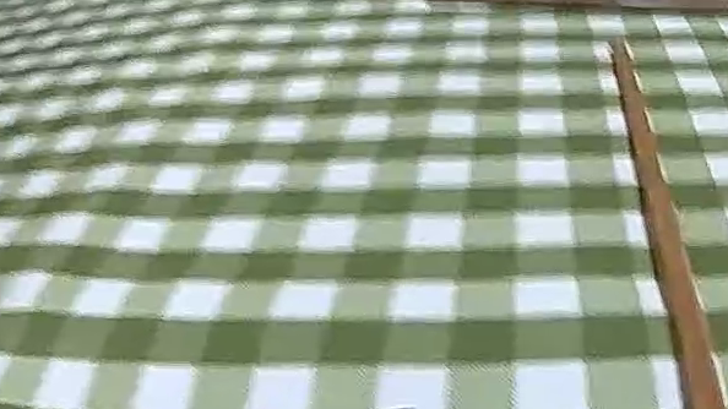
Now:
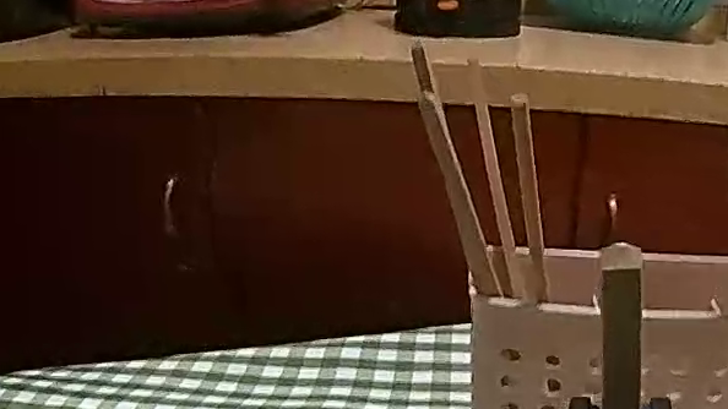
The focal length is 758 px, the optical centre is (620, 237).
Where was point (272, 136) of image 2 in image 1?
out of view
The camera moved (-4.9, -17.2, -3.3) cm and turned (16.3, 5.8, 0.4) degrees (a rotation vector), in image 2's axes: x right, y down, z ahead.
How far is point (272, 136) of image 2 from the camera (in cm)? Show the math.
Same point in image 1: out of view, so can't triangulate
Depth by eye ≈ 64.1 cm
